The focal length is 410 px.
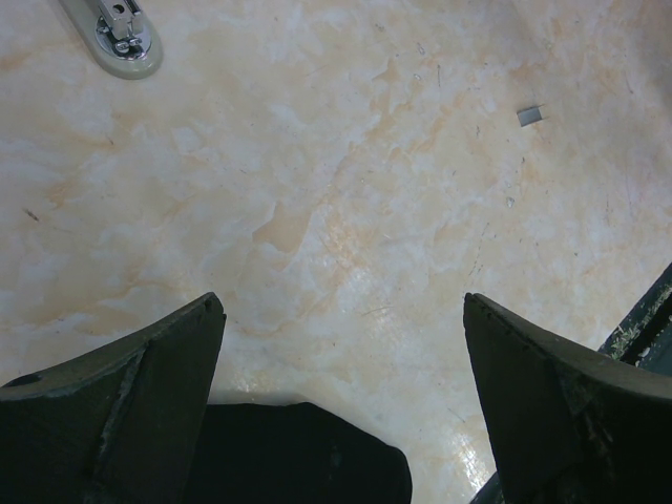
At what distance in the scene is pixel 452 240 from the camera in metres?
0.319

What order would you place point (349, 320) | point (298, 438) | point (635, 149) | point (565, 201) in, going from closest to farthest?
point (298, 438) → point (349, 320) → point (565, 201) → point (635, 149)

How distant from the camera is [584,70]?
410 millimetres

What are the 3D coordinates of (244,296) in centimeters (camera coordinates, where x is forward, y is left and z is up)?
(25.0, 5.9, -2.7)

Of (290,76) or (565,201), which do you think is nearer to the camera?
(290,76)

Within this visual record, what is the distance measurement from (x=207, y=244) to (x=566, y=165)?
33.3 centimetres

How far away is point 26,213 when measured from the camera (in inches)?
8.23

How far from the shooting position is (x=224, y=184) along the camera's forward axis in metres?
0.252

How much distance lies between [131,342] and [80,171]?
0.544ft

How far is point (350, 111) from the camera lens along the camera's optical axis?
29.4 centimetres

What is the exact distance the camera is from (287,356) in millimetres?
257

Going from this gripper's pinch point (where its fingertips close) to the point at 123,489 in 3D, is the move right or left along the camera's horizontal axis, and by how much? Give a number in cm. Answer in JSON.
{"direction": "left", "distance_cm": 4.6}

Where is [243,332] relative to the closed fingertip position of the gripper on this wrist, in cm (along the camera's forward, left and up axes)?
(9.9, 6.0, -2.9)

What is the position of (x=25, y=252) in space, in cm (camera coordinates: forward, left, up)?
(20.7, 16.1, 0.0)

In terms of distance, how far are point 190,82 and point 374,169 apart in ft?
0.437

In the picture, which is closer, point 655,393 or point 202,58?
point 655,393

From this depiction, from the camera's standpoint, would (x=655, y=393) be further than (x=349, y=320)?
No

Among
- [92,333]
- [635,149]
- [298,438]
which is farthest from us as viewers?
[635,149]

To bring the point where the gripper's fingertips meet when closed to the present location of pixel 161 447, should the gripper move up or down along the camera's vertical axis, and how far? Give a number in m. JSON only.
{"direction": "down", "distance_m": 0.029}

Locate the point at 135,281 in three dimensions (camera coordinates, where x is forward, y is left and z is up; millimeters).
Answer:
(227, 114, -16)

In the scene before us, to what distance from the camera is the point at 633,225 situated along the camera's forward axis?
416 mm

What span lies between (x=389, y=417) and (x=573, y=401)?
22.2 centimetres

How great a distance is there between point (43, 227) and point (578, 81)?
1.521ft

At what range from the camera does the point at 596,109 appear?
41.2 cm

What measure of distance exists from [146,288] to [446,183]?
22.7 centimetres

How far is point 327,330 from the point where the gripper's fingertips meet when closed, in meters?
0.125

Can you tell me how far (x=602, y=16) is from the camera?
1.420 feet
